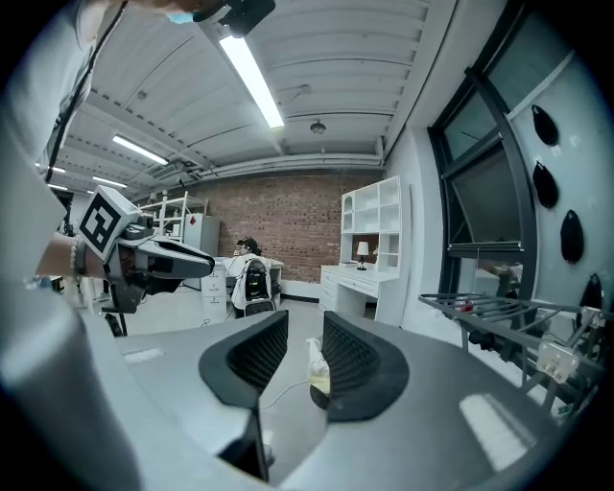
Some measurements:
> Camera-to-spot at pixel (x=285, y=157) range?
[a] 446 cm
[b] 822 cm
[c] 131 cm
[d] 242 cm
[d]
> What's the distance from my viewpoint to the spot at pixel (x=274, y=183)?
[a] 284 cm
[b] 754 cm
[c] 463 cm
[a]
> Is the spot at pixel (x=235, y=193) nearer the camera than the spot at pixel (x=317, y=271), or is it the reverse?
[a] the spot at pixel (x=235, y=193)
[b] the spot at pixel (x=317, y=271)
[b]
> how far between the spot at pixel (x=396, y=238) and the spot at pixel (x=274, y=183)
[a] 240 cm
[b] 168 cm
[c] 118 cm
[a]
